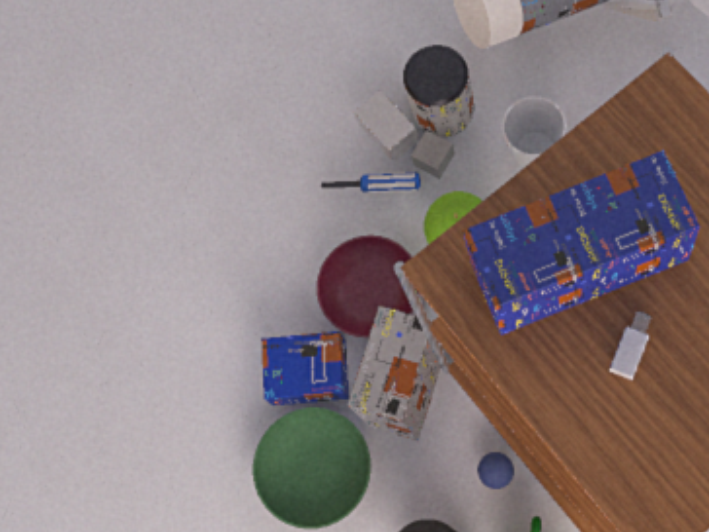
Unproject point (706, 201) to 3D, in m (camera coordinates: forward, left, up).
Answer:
(1.067, -0.279, 0.051)

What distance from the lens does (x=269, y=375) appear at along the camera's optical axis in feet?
4.955

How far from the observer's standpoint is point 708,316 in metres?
1.044

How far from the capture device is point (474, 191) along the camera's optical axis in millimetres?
1580

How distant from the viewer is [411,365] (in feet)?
4.511

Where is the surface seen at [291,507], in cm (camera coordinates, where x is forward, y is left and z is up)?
(150.6, 7.0, -26.6)

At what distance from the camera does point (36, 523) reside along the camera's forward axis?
155.8cm

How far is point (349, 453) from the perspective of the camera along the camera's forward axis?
1.517 m

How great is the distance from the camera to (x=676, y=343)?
3.419ft

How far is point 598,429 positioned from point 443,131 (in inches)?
24.36

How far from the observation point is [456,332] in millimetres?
1070

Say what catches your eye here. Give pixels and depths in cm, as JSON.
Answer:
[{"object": "box", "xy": [386, 125], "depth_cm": 156.9}, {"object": "cup", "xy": [532, 127], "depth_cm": 157.3}, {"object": "screwdriver", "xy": [382, 182], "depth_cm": 157.7}]
